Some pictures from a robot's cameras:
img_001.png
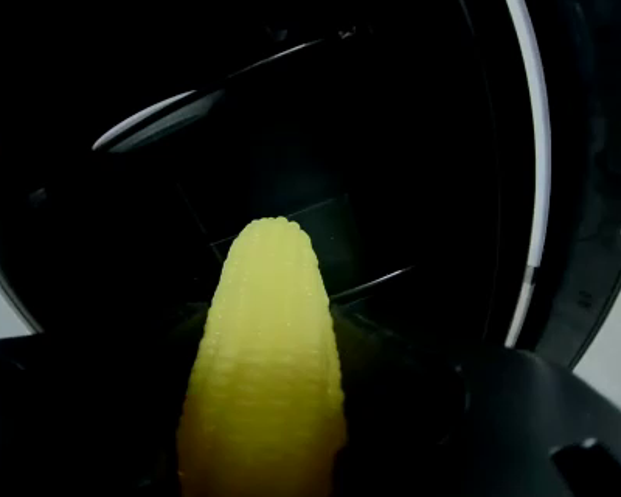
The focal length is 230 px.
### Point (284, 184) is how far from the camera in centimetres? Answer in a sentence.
Point (284, 184) sits about 38.4 centimetres away.

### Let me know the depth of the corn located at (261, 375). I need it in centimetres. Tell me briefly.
Looks like 8.2 centimetres.

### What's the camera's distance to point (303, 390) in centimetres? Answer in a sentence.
I'd say 8.2 centimetres.

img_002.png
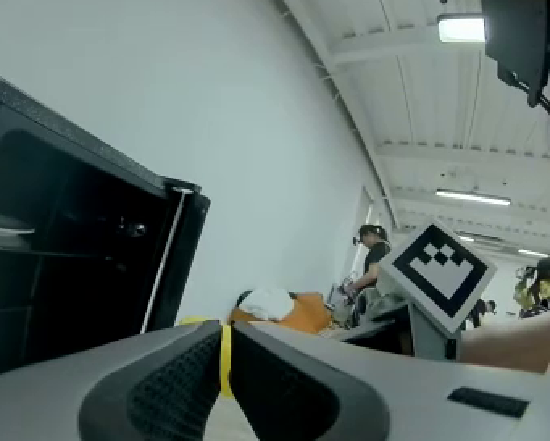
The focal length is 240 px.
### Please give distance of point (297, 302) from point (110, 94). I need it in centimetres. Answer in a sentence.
That's roughly 194.9 centimetres.

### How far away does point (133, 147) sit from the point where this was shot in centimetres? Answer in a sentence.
Its depth is about 87.9 centimetres.

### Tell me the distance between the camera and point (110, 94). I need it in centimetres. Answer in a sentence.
I'd say 74.7 centimetres.

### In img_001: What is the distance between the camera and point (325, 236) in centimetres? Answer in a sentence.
The camera is 43.9 centimetres from point (325, 236).

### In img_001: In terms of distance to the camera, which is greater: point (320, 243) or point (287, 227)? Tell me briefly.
Farther: point (320, 243)

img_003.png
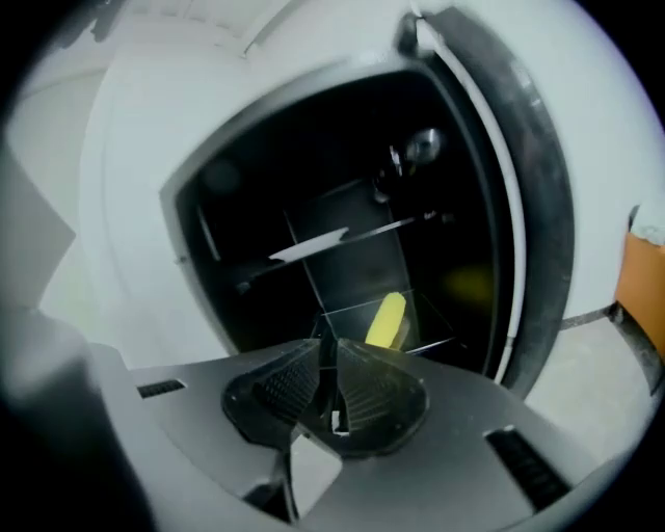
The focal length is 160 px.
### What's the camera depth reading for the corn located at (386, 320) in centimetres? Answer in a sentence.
It's about 27.8 centimetres away.

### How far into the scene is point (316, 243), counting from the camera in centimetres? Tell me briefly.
Around 27.3 centimetres.

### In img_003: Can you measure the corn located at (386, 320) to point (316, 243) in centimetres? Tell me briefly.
About 19.5 centimetres apart.

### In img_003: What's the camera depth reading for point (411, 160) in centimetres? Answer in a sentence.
It's 13.8 centimetres away.

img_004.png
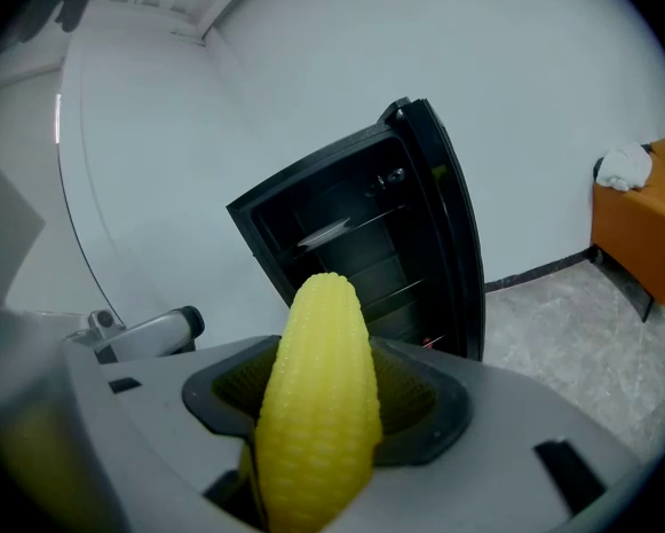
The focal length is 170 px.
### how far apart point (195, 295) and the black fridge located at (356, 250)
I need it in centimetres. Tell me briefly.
~60.4 centimetres

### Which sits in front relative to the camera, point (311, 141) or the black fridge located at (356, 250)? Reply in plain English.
The black fridge located at (356, 250), by the look of it.

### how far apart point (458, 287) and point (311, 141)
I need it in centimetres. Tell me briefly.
About 95.6 centimetres apart.

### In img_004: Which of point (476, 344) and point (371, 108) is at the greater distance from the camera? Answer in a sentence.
My answer is point (371, 108).

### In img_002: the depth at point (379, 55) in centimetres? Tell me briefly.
175.9 centimetres.

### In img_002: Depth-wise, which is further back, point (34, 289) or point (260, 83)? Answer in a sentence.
I'd go with point (260, 83).

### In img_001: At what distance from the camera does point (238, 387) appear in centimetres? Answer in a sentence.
It's 7.8 centimetres away.

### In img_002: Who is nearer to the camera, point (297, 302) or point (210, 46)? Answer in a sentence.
Point (210, 46) is the nearer one.

